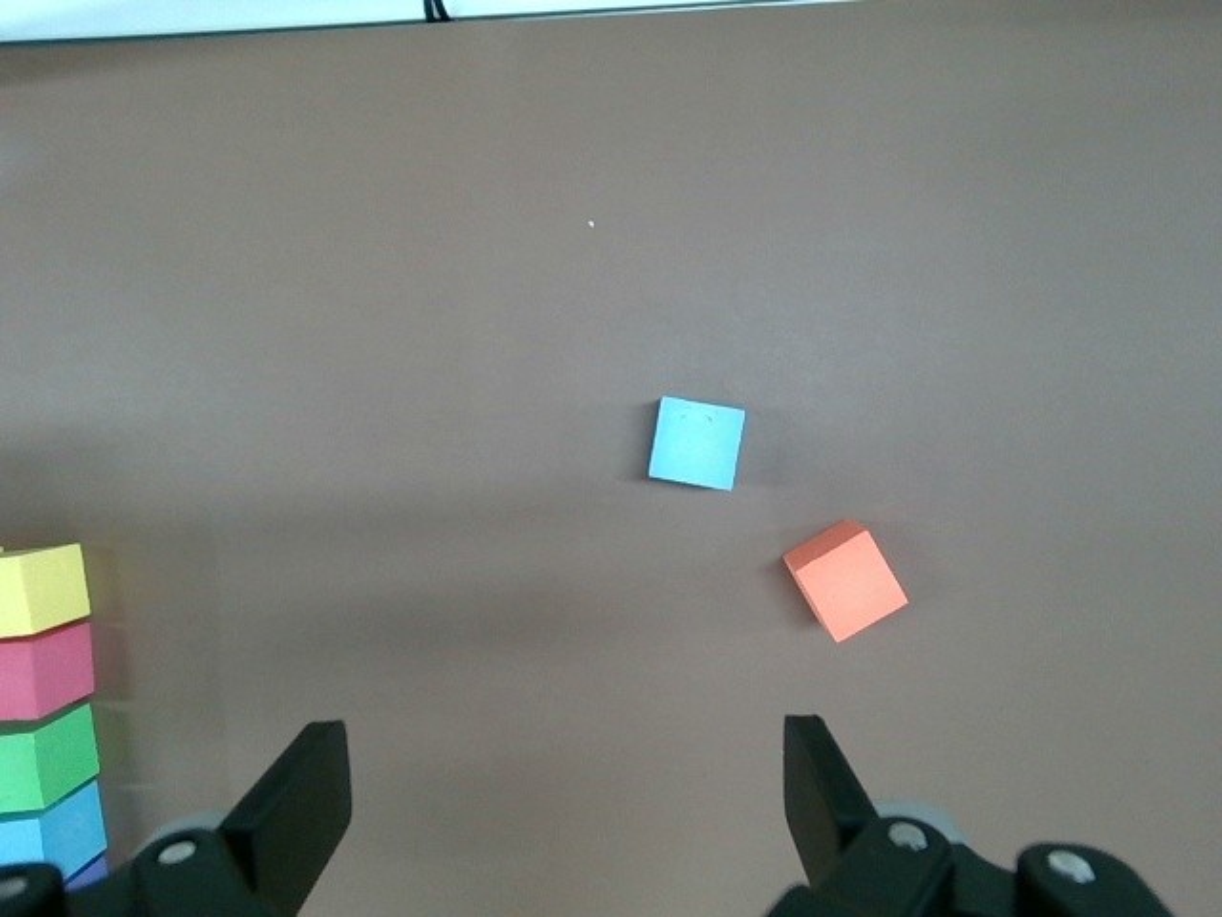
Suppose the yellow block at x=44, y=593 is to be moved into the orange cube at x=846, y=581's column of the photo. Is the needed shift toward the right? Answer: Yes
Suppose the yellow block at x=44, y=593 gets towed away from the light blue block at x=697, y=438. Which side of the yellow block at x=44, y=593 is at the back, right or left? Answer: Right
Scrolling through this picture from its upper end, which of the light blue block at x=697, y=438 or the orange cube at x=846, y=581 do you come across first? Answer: The light blue block
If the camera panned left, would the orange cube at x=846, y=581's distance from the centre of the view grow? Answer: Yes
